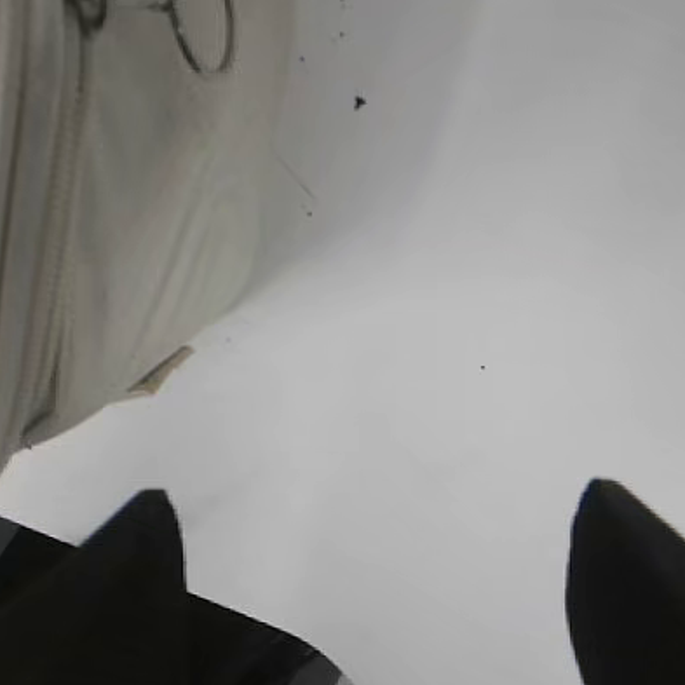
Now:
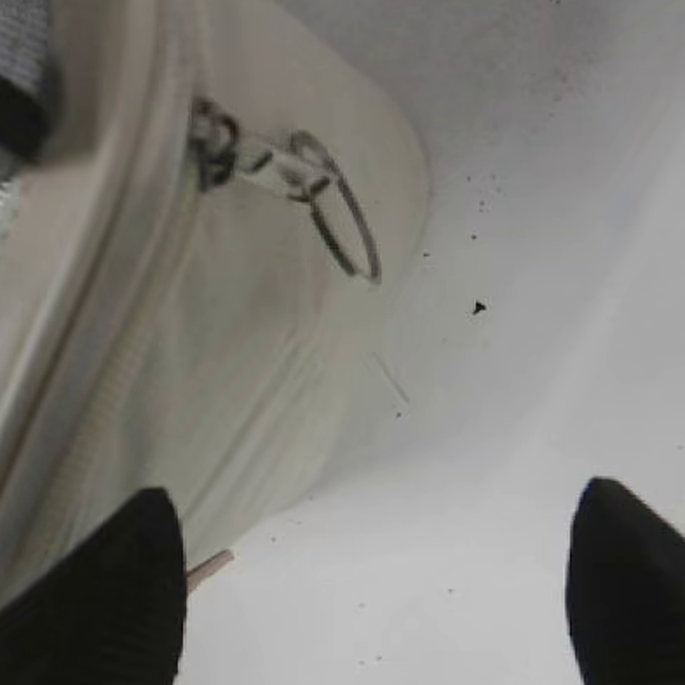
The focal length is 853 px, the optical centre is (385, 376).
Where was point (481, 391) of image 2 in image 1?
[375, 176]
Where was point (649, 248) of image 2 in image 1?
[498, 18]
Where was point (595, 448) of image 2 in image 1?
[482, 213]
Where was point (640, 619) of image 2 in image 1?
on the gripper
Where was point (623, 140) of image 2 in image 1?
out of view
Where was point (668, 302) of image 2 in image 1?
[522, 67]
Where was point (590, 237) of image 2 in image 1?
[445, 16]
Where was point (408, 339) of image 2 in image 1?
[303, 139]
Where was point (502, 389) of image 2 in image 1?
[393, 172]
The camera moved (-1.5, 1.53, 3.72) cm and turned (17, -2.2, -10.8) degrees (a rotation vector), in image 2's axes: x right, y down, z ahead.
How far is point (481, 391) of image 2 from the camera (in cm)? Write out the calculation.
Match in image 1: (375, 176)
Lens distortion: small
Corrected for the turn = (375, 176) rotated by (-17, 2.2, 10.8) degrees = (421, 436)
Disparity in x = 421 - 481 = -60 px
Pixels from centre = 421 - 385 = 36 px
Depth = (focal length * move right - pixels from centre * move ahead) / disparity = (853 * (-1.5) - 36 * 3.72) / (-60) = (-1279.5 - 133.92) / (-60) = -1413.42 / (-60) = 23.6 cm
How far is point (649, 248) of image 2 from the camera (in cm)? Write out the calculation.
Match in image 1: (498, 18)
Lens distortion: small
Corrected for the turn = (498, 18) rotated by (-17, 2.2, 10.8) degrees = (561, 315)
Disparity in x = 561 - 649 = -88 px
Pixels from centre = 561 - 385 = 176 px
Depth = (focal length * move right - pixels from centre * move ahead) / disparity = (853 * (-1.5) - 176 * 3.72) / (-88) = (-1279.5 - 654.72) / (-88) = -1934.22 / (-88) = 22.0 cm
